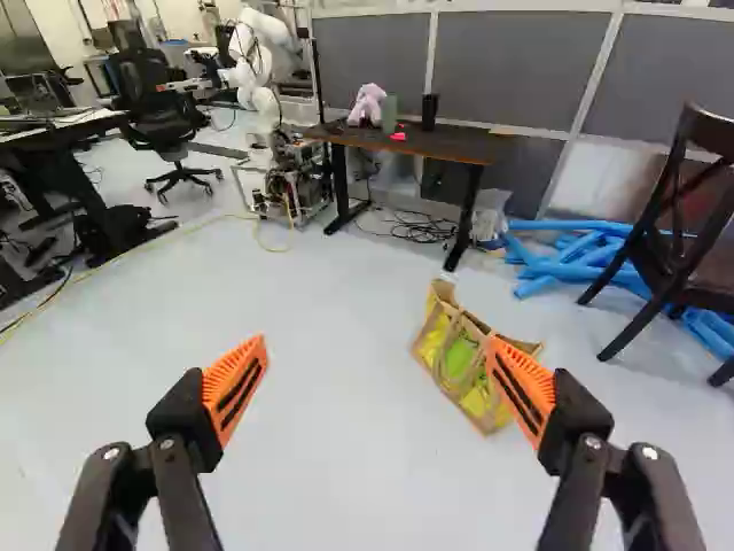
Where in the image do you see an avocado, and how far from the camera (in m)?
This image doesn't seem to have an avocado in it.
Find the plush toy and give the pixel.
[369, 102]
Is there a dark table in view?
Yes.
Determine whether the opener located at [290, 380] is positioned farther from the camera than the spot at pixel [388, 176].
I can't spot any opener.
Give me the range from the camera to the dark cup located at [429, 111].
By my estimate, the dark cup located at [429, 111] is 1.45 m from the camera.
